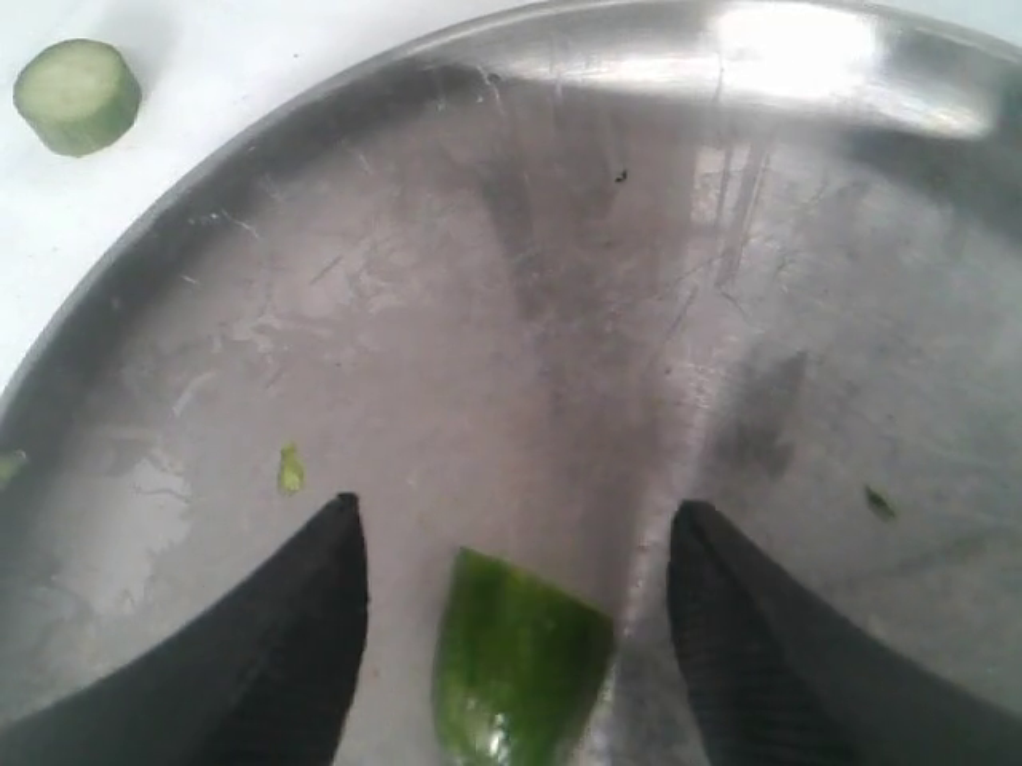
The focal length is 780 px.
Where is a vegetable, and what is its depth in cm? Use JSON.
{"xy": [521, 664], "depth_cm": 13.0}
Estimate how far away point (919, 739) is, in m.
0.061
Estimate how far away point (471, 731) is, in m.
0.129
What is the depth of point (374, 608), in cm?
14.5
